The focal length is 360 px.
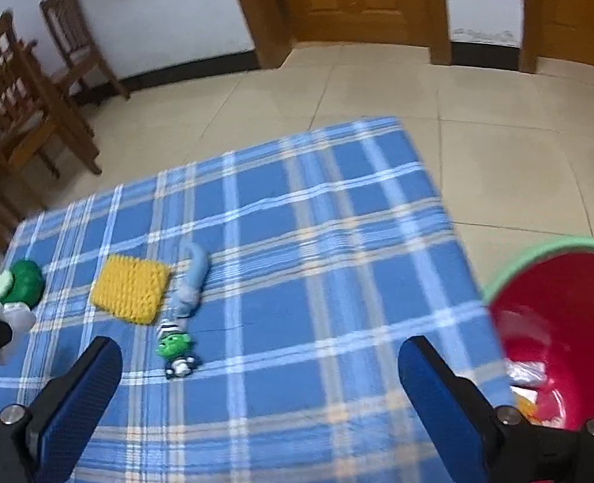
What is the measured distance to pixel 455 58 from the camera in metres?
1.433

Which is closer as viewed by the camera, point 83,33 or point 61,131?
point 61,131

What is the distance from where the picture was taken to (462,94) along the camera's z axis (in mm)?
1311

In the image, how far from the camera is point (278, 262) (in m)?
0.300

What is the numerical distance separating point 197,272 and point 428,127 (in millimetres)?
1182

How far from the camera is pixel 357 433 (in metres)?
0.203

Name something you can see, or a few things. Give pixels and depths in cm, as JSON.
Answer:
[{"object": "pale tiled floor", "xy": [521, 161], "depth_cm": 103.1}, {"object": "blue checked cloth", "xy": [304, 243], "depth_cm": 30.5}]

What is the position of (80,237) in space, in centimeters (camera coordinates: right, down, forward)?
(-26.4, -0.4, 38.6)

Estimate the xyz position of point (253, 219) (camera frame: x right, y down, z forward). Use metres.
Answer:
(-0.040, -0.021, 0.337)

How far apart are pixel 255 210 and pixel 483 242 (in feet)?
2.564

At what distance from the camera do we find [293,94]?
5.133 ft

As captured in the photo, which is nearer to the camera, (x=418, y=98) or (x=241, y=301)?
(x=241, y=301)

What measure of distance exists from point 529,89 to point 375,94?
73.2 centimetres

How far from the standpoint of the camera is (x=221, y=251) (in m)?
0.321

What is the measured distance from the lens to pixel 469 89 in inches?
52.19

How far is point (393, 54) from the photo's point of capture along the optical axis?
161.5 centimetres

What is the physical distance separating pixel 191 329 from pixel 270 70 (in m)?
1.799

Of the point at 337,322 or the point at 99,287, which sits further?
the point at 99,287
